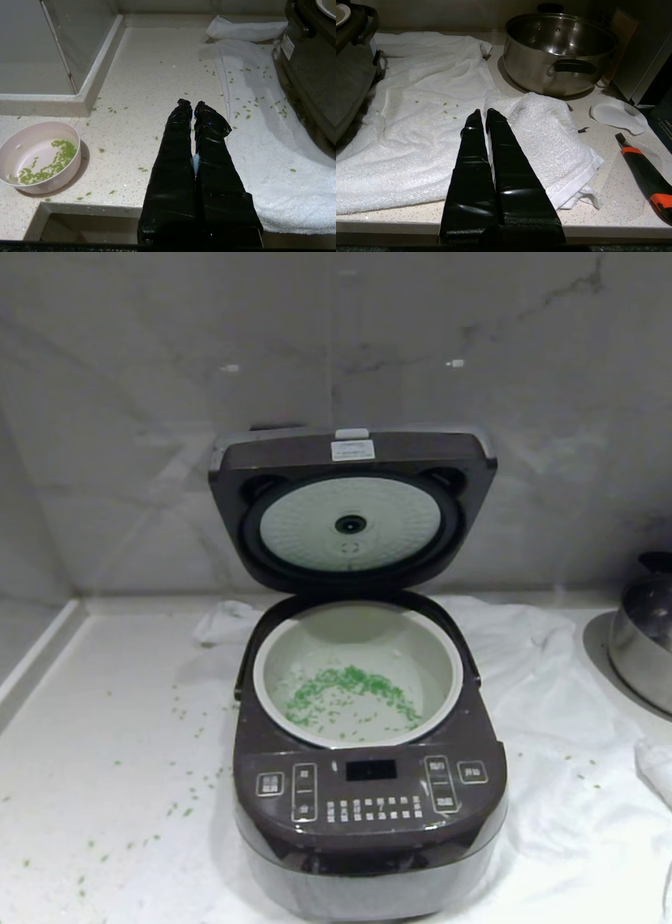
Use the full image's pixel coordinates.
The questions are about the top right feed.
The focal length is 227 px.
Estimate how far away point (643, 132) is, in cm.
45.8
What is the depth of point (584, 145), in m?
0.364
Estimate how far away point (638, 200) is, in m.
0.350
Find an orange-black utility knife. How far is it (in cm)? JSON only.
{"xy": [653, 182], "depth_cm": 35.5}
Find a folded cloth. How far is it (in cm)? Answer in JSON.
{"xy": [552, 140], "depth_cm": 34.7}
